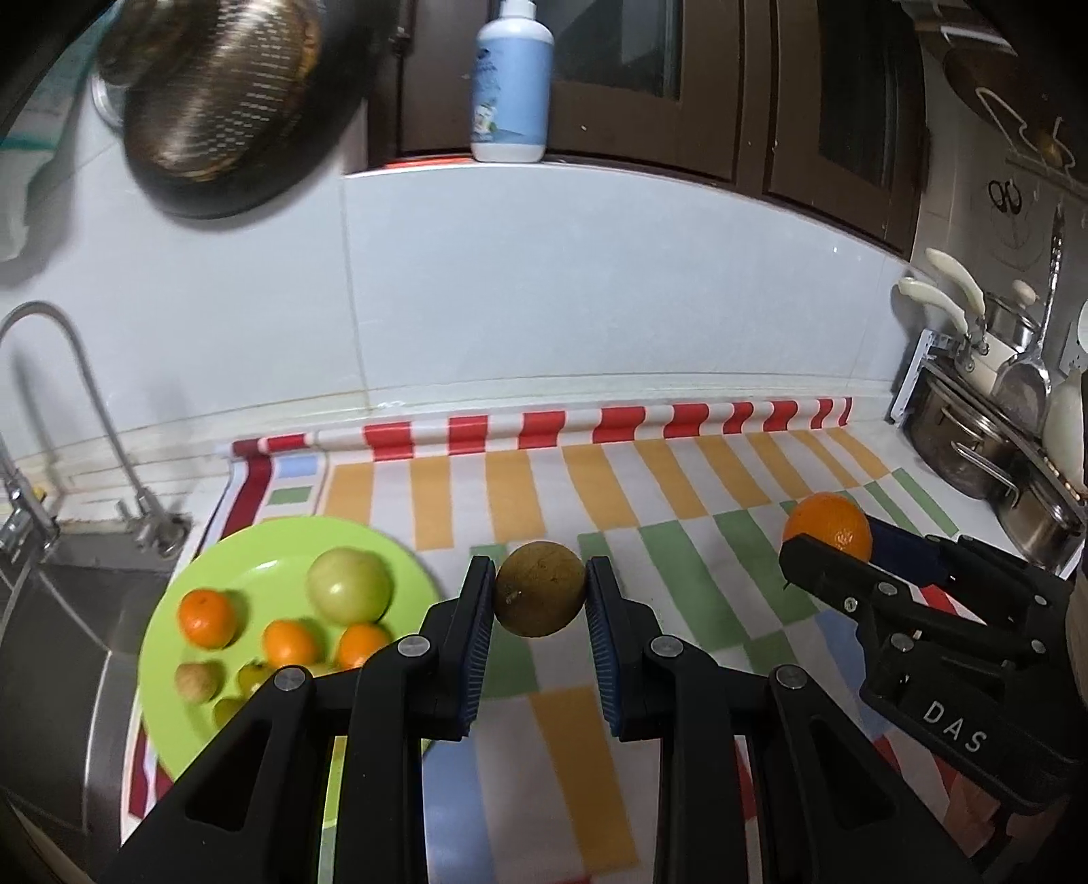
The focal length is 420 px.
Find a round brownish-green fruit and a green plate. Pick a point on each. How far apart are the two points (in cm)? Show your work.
Round brownish-green fruit: pixel (539, 589), depth ≈ 10.6 cm
Green plate: pixel (225, 565), depth ≈ 23.4 cm
Difference across the image ≈ 23.1 cm
Depth difference = 23.4 − 10.6 = 12.8 cm
Straight-line distance = √(difference across the image² + depth difference²) = √(23.1² + 12.8²) = 26.4 cm
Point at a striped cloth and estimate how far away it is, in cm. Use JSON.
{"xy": [613, 490], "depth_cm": 34.4}
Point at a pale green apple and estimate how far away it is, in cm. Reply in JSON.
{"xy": [351, 585], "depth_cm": 20.6}
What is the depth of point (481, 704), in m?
0.197
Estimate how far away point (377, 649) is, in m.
0.191
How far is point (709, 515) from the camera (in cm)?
32.3
